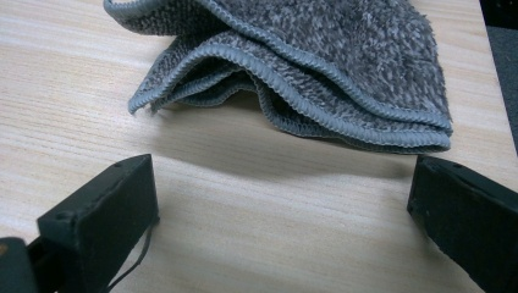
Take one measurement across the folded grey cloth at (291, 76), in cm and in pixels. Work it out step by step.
Physical size ≈ 11.5 cm
Edge pixels: (145, 76), (442, 76)
Apparent size = 442 − 145 = 297 px
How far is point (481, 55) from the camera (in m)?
0.13
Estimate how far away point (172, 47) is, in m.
0.11
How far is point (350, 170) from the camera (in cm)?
10.4
